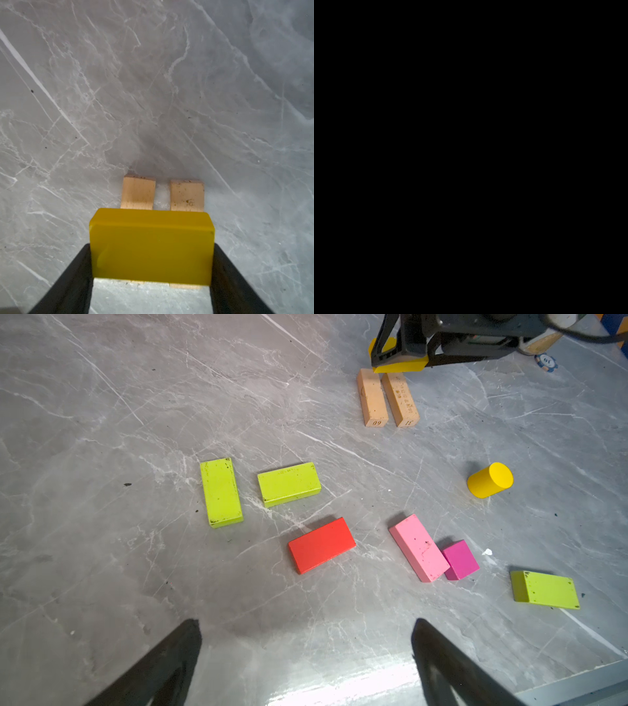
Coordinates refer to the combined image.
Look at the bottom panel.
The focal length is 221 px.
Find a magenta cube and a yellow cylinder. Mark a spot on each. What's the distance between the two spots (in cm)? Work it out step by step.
Magenta cube: at (460, 560), depth ≈ 22.5 cm
Yellow cylinder: at (490, 479), depth ≈ 24.6 cm
Gap in the image plane ≈ 9.2 cm
Depth gap = 24.6 - 22.5 = 2.1 cm
Straight-line distance = √(gap in the image plane² + depth gap²) = √(9.2² + 2.1²) = 9.4 cm
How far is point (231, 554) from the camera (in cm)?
20.8
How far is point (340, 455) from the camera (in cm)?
25.9
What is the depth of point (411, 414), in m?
0.275
